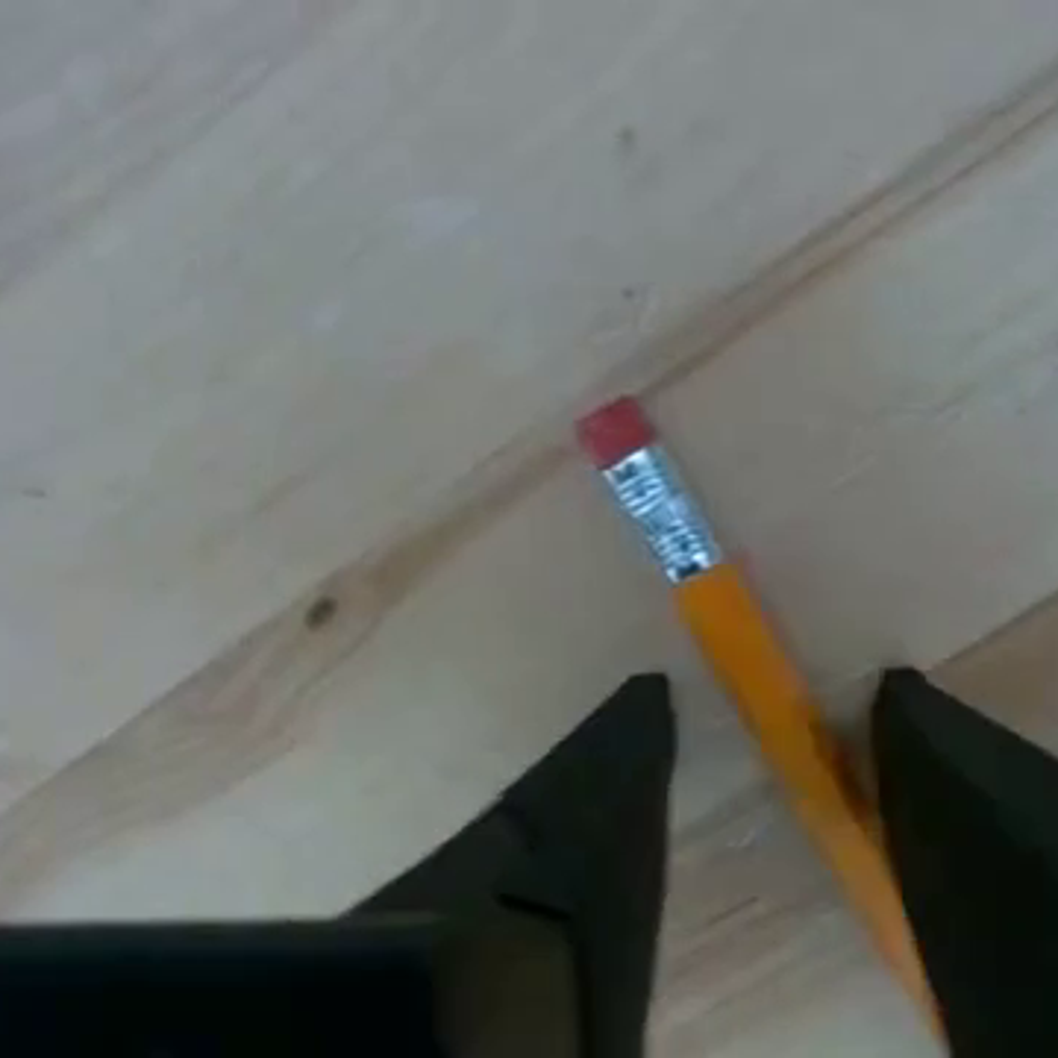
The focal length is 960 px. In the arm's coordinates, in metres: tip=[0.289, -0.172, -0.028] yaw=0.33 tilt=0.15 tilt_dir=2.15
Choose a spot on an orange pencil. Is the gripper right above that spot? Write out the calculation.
Orange pencil: at (727, 630)
Spot straight below the gripper: (762, 704)
Offset right in the picture ≈ -0.005 m
Offset up in the picture ≈ 0.014 m
Picture right, in the arm's axes = (cos(yaw), sin(yaw)) = (cos(0.33), sin(0.33)) = (0.946, 0.324)
Picture up, in the arm's axes = (-sin(yaw), cos(yaw)) = (-0.324, 0.946)
Move = offset right · picture right + offset up · picture up = -0.005 · (0.946, 0.324) + 0.014 · (-0.324, 0.946) = (-0.009, 0.012) m
New position = tip + move = (0.289, -0.172) + (-0.009, 0.012) = (0.280, -0.160) m
Distance to move = √((-0.009)² + 0.012²) = 0.015 m
Lined up (within 0.02 m)? 0.015 < 0.02, so yes
